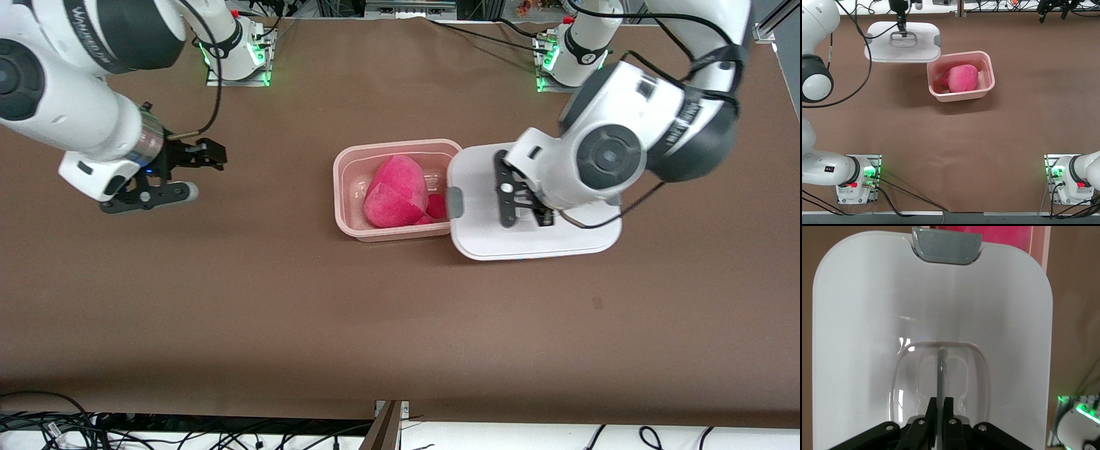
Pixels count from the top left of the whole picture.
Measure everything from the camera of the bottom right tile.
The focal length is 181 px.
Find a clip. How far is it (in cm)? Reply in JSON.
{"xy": [946, 247], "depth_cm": 16.6}
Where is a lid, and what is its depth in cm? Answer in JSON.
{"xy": [858, 319], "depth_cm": 17.4}
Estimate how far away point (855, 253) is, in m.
0.163
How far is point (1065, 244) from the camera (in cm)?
50.2
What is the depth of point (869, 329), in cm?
17.8
